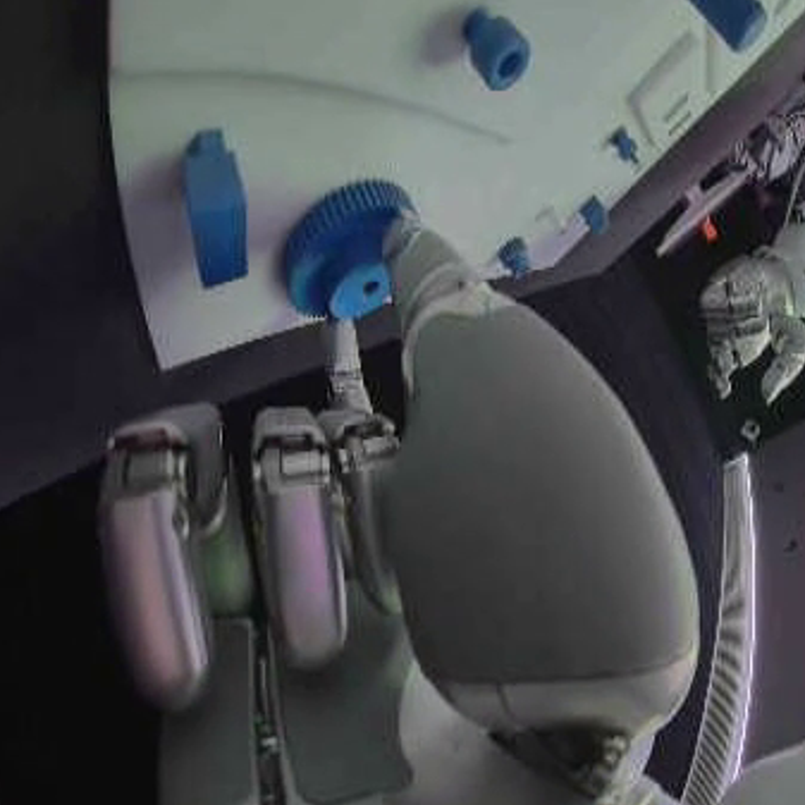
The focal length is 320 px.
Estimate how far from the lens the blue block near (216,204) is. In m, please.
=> 0.055 m
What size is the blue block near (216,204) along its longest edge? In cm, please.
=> 3.2 cm
